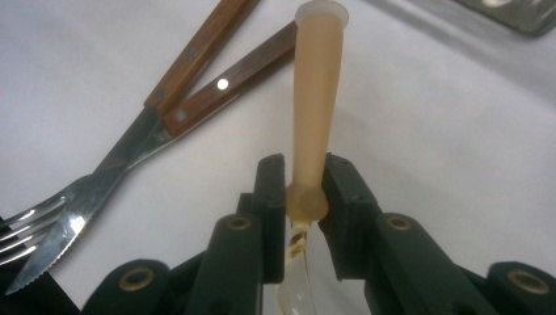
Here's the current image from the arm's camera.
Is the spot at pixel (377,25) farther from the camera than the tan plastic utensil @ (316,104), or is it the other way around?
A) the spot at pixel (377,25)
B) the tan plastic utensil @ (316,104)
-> A)
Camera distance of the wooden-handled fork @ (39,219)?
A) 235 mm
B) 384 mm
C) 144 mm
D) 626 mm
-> C)
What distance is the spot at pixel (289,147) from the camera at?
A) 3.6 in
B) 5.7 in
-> B)
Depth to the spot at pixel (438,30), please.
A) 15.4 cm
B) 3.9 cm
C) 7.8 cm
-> A)
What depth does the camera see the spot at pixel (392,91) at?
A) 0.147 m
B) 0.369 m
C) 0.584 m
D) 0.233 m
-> A)
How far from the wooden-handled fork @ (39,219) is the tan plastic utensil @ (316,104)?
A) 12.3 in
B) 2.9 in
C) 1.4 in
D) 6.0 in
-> D)
